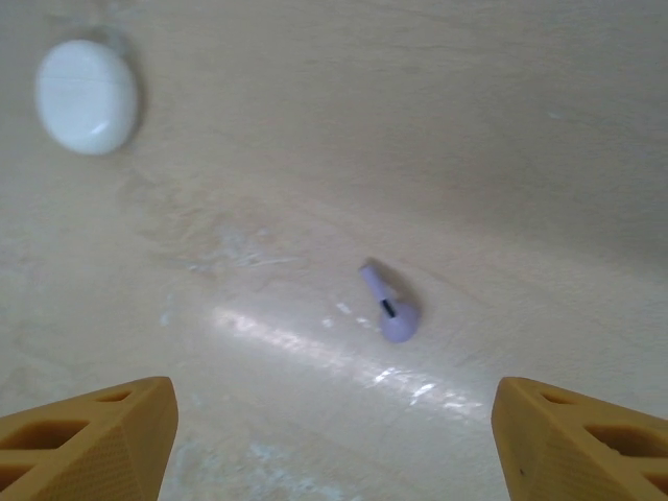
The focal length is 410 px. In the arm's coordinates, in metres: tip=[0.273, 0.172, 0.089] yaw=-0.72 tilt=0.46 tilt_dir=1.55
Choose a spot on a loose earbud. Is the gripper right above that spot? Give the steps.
Loose earbud: at (391, 313)
Where the gripper would land: (388, 317)
Error right in the image ≈ 0.002 m
Error up in the image ≈ 0.001 m
Image right, in the arm's axes = (cos(yaw), sin(yaw)) = (cos(-0.72), sin(-0.72)) = (0.752, -0.659)
Image up, in the arm's axes = (-sin(yaw), cos(yaw)) = (0.659, 0.752)
Move = error right · image right + error up · image up = 0.002 · (0.752, -0.659) + 0.001 · (0.659, 0.752) = (0.002, -0.001) m
Goal = tip + move = (0.273, 0.172) + (0.002, -0.001) = (0.275, 0.171) m
Length of the move = √(0.002² + (-0.001)²) = 0.002 m
Lined up (within 0.02 m)? 0.002 < 0.02, so yes
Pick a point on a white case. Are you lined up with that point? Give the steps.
White case: at (87, 96)
Where the gripper would land: (388, 317)
Error right in the image ≈ -0.132 m
Error up in the image ≈ 0.090 m
Image right, in the arm's axes = (cos(yaw), sin(yaw)) = (cos(-0.72), sin(-0.72)) = (0.752, -0.659)
Image up, in the arm's axes = (-sin(yaw), cos(yaw)) = (0.659, 0.752)
Move = error right · image right + error up · image up = -0.132 · (0.752, -0.659) + 0.090 · (0.659, 0.752) = (-0.040, 0.155) m
Goal = tip + move = (0.273, 0.172) + (-0.040, 0.155) = (0.233, 0.327) m
Length of the move = √((-0.040)² + 0.155²) = 0.160 m
Lined up (within 0.02 m)? 0.160 ≥ 0.02, so no
